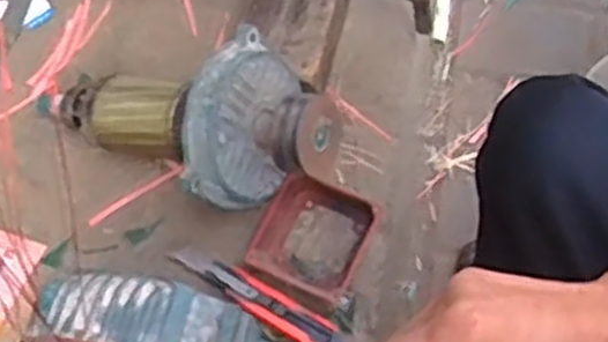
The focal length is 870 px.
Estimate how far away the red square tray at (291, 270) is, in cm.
86.2
